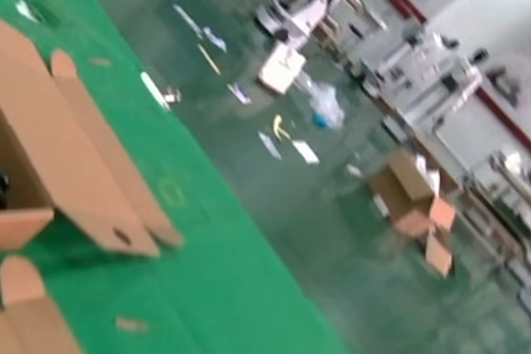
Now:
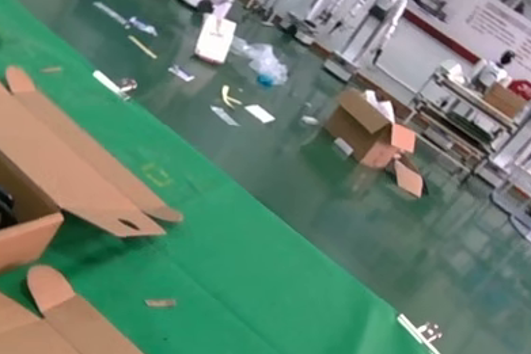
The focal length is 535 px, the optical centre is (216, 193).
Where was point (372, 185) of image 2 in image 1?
[400, 251]
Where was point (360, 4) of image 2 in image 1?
[434, 70]
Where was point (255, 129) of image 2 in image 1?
[297, 167]
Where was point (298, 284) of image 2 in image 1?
[282, 340]
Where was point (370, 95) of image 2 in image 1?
[420, 162]
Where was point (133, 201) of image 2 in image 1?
[138, 213]
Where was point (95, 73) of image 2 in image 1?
[142, 75]
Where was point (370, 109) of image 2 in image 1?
[416, 175]
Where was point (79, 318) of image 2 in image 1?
[40, 320]
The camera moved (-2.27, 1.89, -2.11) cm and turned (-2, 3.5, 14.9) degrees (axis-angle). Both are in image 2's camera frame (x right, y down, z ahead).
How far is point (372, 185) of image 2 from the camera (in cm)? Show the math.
Match in image 1: (400, 251)
Lens distortion: small
Corrected for the turn = (400, 251) rotated by (2, -3.5, -14.9) degrees = (370, 187)
Parallax in x = 370 - 372 = -2 px, too small to triangulate
Estimated depth ≈ 416.2 cm
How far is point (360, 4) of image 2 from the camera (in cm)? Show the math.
Match in image 1: (434, 70)
Lens distortion: small
Corrected for the turn = (434, 70) rotated by (2, -3.5, -14.9) degrees = (359, 6)
Parallax in y = 6 - 4 = 2 px, too small to triangulate
Estimated depth ≈ 648.2 cm
